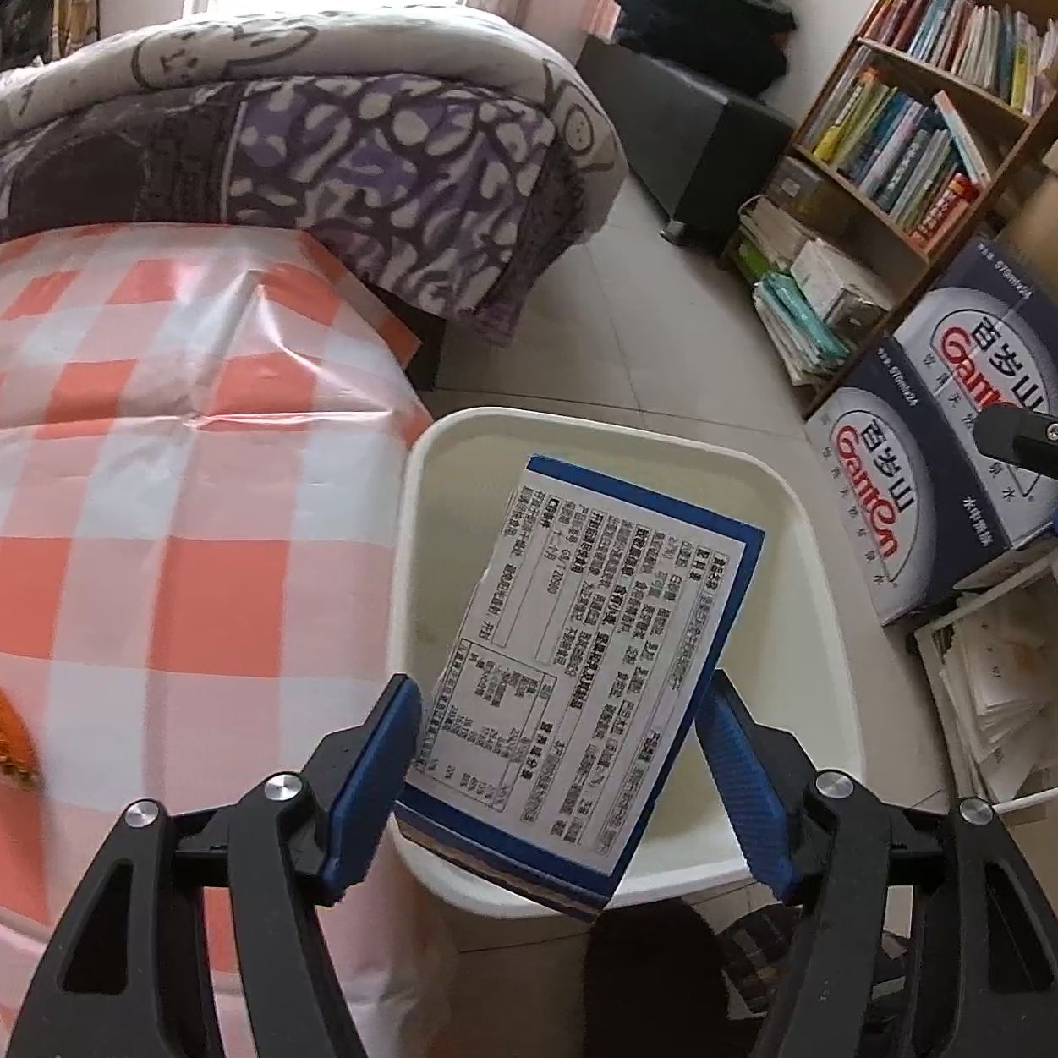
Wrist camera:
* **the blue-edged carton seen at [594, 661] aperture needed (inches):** 2
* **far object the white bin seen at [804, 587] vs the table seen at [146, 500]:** white bin
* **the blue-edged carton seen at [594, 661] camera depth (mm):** 103
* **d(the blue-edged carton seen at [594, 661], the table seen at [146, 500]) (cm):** 21
